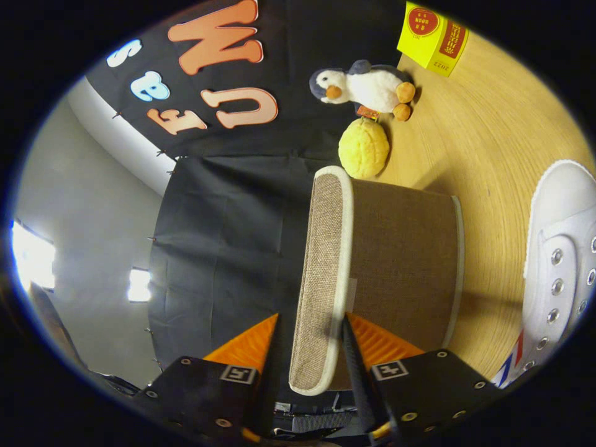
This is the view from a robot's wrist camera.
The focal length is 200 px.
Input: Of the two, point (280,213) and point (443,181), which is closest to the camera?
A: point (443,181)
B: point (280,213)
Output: A: point (443,181)
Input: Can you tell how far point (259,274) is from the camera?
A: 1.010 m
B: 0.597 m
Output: A: 1.010 m
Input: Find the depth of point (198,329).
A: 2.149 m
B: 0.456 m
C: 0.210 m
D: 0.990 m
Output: D: 0.990 m
